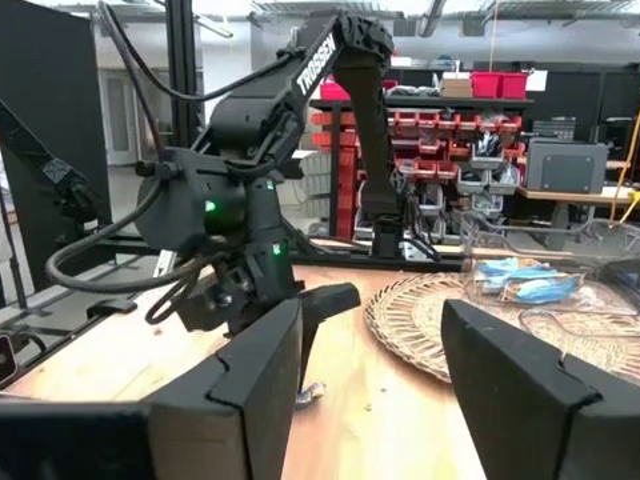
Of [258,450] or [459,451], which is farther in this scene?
[459,451]

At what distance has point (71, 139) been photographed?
7.152ft

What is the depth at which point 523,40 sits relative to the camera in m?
4.633

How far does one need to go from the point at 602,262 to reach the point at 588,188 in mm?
1852

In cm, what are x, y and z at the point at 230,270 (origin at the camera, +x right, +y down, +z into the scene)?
(-7.3, 2.4, 35.2)

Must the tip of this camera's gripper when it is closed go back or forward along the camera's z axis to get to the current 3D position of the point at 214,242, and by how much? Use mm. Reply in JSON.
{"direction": "forward", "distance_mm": 219}

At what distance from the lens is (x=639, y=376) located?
0.429 metres

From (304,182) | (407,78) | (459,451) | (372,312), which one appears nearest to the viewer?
(459,451)

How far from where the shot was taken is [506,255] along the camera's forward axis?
2.242 ft

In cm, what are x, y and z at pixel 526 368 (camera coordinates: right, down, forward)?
(3.4, 2.1, 6.9)

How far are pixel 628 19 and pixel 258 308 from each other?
18.905 ft

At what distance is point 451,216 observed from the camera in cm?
242.2

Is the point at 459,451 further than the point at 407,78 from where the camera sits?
No

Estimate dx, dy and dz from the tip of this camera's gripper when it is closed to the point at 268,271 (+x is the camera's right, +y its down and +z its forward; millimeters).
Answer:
(-56, 7, 250)

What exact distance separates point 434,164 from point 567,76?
122.27 inches

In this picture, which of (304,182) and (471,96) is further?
(304,182)

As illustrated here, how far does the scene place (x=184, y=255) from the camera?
316 mm

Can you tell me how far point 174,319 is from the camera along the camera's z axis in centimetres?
57.2

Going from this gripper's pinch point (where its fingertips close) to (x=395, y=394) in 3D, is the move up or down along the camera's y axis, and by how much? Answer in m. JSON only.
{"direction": "down", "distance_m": 0.131}

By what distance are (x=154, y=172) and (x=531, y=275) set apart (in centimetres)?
55.1

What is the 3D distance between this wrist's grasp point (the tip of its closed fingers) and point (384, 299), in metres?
0.524

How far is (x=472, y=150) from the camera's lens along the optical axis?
7.533 ft

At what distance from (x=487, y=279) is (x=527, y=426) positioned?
1.967 feet

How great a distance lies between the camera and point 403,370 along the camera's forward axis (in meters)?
0.456

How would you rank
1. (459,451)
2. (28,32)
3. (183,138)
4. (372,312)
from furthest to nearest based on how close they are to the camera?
(28,32) → (183,138) → (372,312) → (459,451)

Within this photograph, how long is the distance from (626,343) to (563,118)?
15.721ft

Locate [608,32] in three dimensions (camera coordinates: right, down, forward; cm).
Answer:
(307.8, -221.2, 447.8)
